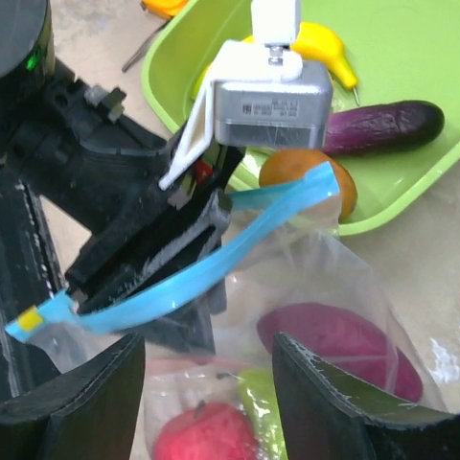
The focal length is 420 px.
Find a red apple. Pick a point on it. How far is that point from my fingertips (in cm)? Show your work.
Where the fingertips would meet: pixel (205, 338), depth: about 14.6 cm
Red apple: pixel (209, 433), depth: about 30.2 cm
Ahead = object depth - fingertip depth = 30.2 - 14.6 = 15.6 cm
Right of the fingertips: about 0.0 cm
Down from the fingertips: about 10.8 cm
Straight-line distance = sqrt(ahead^2 + right^2 + down^2) = sqrt(15.6^2 + 0.0^2 + 10.8^2) = 19.0 cm
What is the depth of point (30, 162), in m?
0.19
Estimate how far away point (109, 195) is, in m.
0.19
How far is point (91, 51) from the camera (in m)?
0.52
